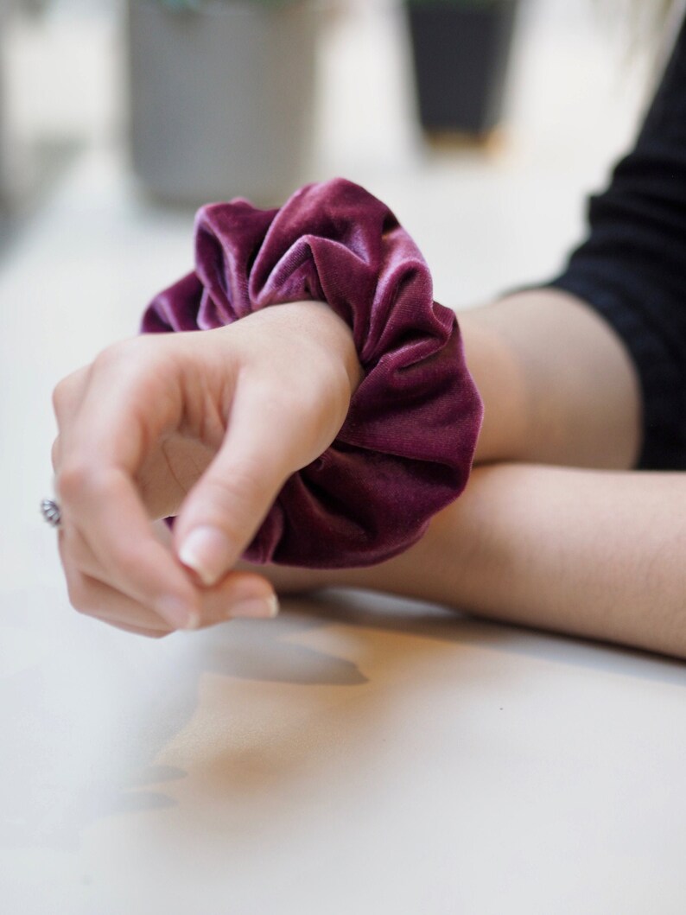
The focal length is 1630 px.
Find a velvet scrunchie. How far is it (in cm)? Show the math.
Location: (394, 359)
Edges: (287, 200), (408, 543)
Size in pixels = √((408 − 287)² + (543 − 200)²) = 364 px
Physical size ≈ 10.8 cm
Depth = focal length × physical size ÷ size in pixels = 1630 × 10.8 ÷ 364 = 48.4 cm
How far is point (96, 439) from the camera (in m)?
0.387
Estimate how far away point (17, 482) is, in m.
0.656
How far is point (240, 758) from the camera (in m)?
0.453
